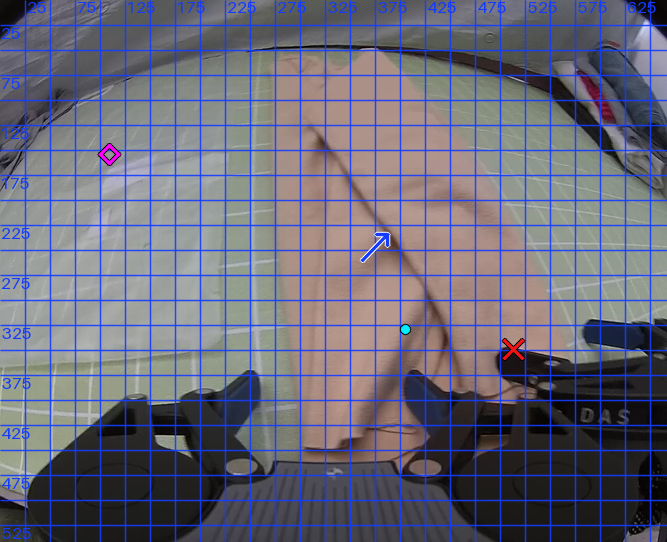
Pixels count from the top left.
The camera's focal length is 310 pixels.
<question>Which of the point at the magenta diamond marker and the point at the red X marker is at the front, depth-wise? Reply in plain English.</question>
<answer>The point at the red X marker is in front.</answer>
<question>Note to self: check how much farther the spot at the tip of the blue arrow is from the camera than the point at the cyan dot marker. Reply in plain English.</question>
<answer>The spot at the tip of the blue arrow sits 1.3 inches further back.</answer>
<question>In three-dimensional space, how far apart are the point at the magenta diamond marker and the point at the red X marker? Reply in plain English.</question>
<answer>About 16.5 inches, straight-line.</answer>
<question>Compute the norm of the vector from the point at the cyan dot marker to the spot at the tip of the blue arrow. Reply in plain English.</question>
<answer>About 2.6 inches apart.</answer>
